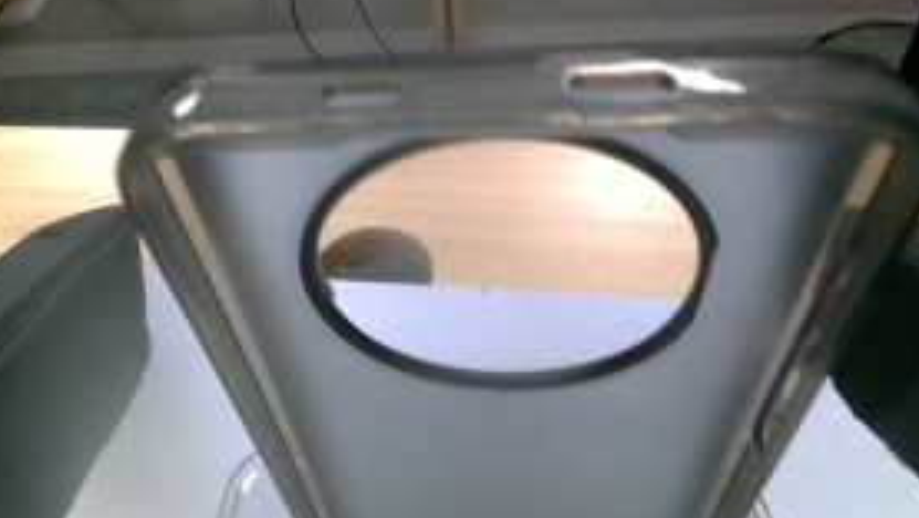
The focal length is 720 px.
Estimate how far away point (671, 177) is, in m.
0.070
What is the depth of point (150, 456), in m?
0.221
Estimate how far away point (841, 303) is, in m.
0.073
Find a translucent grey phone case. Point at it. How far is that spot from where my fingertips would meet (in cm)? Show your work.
Where the fingertips would meet: pixel (470, 226), depth ≈ 11.2 cm
Translucent grey phone case: pixel (578, 473), depth ≈ 12.5 cm
Ahead = object depth − fingertip depth = 12.5 − 11.2 = 1.3 cm
Right of the fingertips ≈ 2.0 cm
Down from the fingertips ≈ 4.4 cm
Straight-line distance = √(ahead² + right² + down²) = √(1.3² + 2.0² + 4.4²) = 5.0 cm
